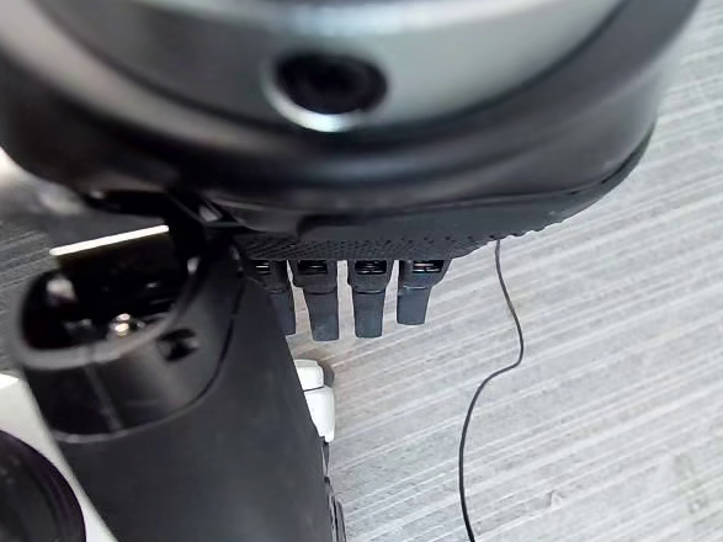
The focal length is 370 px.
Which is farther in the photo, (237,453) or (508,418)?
(508,418)

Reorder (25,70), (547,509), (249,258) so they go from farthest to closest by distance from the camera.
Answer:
(547,509), (249,258), (25,70)

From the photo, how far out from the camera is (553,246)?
2.580 feet

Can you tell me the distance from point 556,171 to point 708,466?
102.0 cm

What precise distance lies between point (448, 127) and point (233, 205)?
0.03 m

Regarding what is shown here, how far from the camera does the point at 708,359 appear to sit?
2.457 ft

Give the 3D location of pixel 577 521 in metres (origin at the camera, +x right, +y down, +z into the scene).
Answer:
(0.417, 0.485, 0.685)

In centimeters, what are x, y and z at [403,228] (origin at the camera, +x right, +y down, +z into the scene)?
(0.8, -0.8, 7.4)

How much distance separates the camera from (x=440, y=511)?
0.67 metres

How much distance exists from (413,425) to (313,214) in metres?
0.72

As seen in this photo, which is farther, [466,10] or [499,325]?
[499,325]

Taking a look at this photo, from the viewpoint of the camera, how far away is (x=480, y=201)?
6.5 centimetres

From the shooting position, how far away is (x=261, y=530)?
6.8 centimetres

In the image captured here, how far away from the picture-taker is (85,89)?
0.05 meters

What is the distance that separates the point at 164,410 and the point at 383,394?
702 mm

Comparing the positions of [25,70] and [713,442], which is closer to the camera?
[25,70]

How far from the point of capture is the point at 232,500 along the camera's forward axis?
0.06 metres

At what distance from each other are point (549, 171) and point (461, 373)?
719mm

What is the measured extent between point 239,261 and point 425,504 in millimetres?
765

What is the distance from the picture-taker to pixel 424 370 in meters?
0.72

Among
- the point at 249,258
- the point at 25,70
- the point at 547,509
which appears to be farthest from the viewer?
the point at 547,509

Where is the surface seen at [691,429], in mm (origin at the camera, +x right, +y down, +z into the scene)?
(669, 321, 724)

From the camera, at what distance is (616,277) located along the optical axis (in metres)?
0.78
